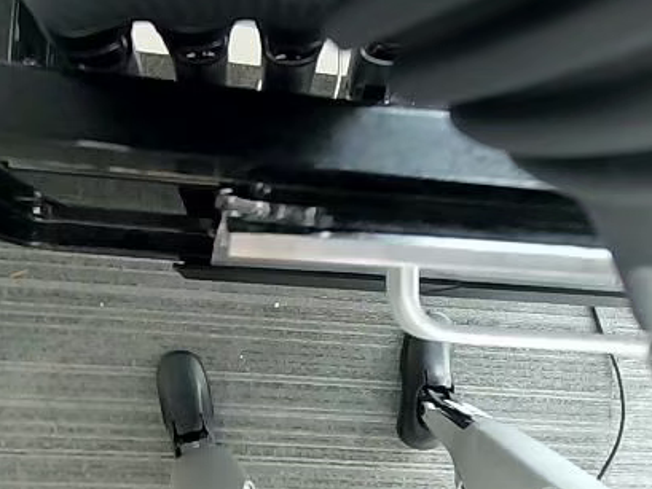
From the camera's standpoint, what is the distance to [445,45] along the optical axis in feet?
0.216

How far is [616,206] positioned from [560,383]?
2.595 ft

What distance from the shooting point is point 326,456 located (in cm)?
69.6

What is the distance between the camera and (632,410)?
2.585 ft

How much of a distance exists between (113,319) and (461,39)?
67.2 centimetres

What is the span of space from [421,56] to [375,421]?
27.78 inches

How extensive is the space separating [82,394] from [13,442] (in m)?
0.111

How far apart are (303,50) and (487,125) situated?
4.2 centimetres

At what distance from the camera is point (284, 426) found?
0.686m

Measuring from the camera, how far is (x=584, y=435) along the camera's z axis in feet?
2.531

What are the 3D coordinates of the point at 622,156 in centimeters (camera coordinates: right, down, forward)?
(3.6, -1.1, 6.6)

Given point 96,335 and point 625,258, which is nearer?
point 625,258

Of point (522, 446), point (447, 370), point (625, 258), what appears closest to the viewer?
point (625, 258)

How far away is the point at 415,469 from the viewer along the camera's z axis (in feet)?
2.364

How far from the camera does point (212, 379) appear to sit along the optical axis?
2.195ft

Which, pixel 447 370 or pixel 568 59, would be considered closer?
pixel 568 59

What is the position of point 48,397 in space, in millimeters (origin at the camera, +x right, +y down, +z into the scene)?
(-380, 209, 625)

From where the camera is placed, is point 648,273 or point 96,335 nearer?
point 648,273

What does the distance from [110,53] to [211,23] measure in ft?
0.102

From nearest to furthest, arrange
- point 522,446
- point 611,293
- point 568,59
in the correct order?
point 568,59
point 611,293
point 522,446

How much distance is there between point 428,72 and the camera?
71 mm

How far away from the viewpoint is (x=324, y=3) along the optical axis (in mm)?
71

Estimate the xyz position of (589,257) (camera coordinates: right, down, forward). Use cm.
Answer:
(6.9, 0.4, 13.9)
